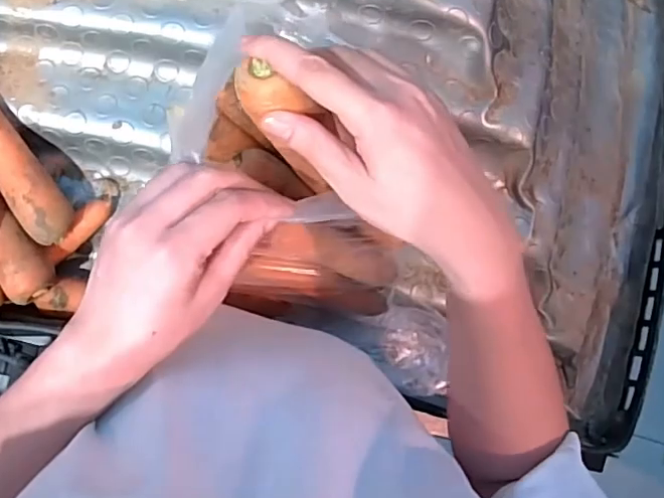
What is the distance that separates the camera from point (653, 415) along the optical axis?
6.063 feet

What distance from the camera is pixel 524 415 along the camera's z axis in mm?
377

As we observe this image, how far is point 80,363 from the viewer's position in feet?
1.035

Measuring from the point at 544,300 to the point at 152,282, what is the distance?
0.476 m

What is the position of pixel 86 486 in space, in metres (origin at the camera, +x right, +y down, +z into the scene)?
(-0.108, 0.103, 0.244)

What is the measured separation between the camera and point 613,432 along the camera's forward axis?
0.698m

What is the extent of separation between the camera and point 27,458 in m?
0.317

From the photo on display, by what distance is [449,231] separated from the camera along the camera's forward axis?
1.057 ft

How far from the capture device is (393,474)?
1.031 ft

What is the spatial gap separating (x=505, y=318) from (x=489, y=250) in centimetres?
4.3

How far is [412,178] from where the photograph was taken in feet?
1.016

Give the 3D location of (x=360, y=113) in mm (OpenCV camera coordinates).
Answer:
(15, -67, 301)

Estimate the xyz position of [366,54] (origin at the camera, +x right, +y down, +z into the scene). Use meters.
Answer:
(0.022, -0.110, 0.339)

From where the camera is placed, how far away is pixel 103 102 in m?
0.523
